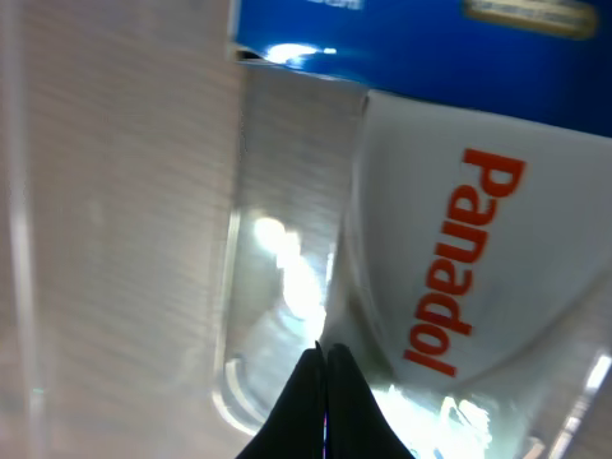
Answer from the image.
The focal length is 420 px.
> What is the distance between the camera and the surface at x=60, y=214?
Approximately 135 millimeters.
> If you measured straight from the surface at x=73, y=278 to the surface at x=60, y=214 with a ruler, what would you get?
Approximately 22 millimeters.
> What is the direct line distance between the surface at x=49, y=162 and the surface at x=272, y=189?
Approximately 71 millimeters.
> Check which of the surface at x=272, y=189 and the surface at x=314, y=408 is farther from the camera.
The surface at x=272, y=189.
